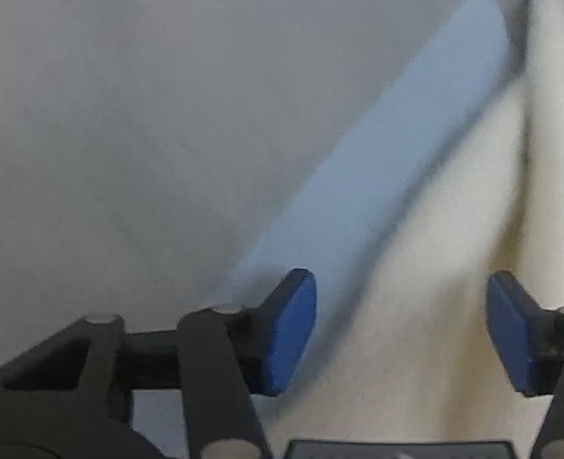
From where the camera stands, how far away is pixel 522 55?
0.840 ft

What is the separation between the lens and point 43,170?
17.5 centimetres

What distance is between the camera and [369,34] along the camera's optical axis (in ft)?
0.760

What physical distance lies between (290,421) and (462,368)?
59mm

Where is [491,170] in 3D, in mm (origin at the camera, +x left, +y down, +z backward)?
(-82, -23, -216)

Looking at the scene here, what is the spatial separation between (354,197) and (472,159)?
52 mm

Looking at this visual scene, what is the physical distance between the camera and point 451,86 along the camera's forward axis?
0.771 feet

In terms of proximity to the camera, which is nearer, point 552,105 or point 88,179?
point 88,179

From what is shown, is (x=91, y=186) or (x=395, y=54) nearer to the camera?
(x=91, y=186)

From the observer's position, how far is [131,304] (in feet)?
0.562

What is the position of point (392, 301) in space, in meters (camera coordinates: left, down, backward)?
(-0.036, 0.024, -0.189)

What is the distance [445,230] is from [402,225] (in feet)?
0.051

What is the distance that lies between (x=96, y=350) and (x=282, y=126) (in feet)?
0.425

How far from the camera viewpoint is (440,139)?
224 mm

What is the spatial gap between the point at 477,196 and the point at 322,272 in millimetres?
68

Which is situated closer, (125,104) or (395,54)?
(125,104)

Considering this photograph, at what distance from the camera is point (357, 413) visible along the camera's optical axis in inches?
6.88

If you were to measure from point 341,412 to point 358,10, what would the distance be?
163 mm

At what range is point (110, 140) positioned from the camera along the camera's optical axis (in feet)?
0.608

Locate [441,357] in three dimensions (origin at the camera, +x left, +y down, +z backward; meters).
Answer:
(-0.051, 0.043, -0.183)

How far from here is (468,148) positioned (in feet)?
0.724
